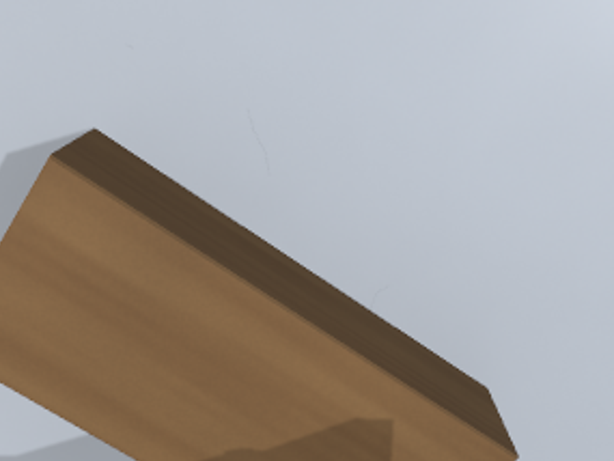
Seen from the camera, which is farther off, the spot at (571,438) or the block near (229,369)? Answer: The spot at (571,438)
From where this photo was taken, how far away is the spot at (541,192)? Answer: 171 millimetres
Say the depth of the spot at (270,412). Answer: 150 millimetres
